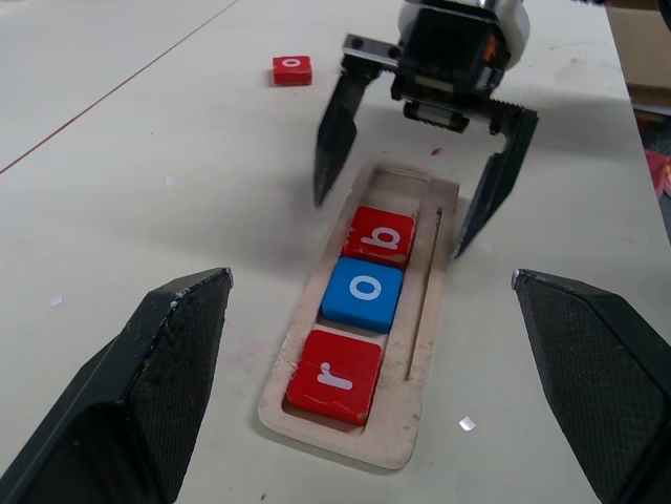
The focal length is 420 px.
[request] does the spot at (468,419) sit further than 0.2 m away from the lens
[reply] no
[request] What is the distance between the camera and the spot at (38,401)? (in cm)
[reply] Its depth is about 15.8 cm.
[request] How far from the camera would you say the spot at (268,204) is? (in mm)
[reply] About 236 mm.
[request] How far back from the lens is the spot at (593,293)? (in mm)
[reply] Estimated at 78 mm.
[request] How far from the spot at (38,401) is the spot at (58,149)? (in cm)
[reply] 17.7 cm or so.
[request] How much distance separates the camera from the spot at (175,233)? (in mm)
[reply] Roughly 219 mm from the viewpoint.
